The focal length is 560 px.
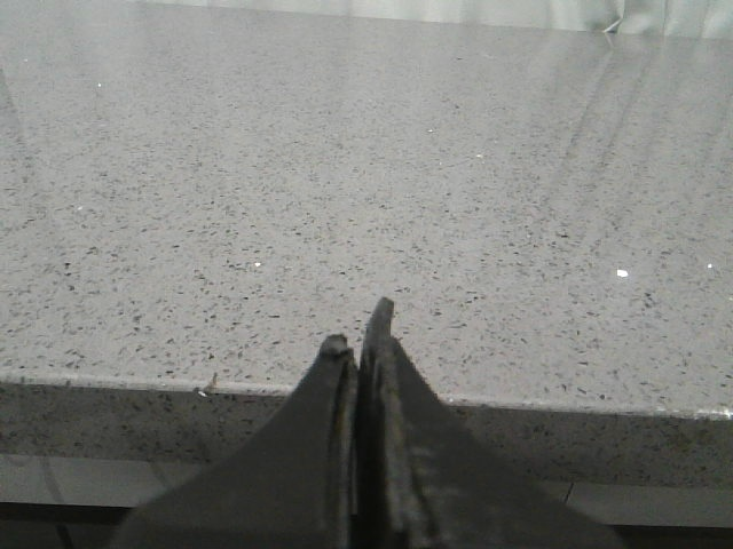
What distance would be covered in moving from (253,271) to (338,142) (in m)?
0.15

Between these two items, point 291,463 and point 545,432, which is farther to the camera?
point 545,432

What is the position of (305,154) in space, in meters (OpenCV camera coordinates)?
(-0.038, -0.058, 0.345)

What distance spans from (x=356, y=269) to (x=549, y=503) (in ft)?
0.59

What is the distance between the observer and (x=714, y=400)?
18.8 cm

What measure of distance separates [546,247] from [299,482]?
0.22 meters

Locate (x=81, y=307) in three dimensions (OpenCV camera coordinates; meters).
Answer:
(-0.107, 0.022, 0.212)

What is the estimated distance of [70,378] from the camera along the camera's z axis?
18.2 centimetres

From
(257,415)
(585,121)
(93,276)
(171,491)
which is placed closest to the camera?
(171,491)

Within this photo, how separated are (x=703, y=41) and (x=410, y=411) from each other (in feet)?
2.64

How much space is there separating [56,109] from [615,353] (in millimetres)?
376

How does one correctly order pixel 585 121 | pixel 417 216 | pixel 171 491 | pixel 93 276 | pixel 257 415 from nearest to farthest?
pixel 171 491 → pixel 257 415 → pixel 93 276 → pixel 417 216 → pixel 585 121

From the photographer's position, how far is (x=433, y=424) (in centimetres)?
8.2

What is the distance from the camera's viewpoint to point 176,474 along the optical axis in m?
0.20

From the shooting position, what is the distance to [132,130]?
0.36 m

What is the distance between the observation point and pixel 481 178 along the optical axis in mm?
329

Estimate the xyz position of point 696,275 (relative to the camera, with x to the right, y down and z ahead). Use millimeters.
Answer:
(147, 12, 254)

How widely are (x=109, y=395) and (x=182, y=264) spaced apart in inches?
2.76

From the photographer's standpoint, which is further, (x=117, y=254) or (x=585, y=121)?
(x=585, y=121)

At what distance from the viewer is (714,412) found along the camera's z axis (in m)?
0.18

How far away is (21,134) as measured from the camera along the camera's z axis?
0.35 metres

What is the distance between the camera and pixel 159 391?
0.18 m

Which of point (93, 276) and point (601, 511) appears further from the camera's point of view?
point (93, 276)
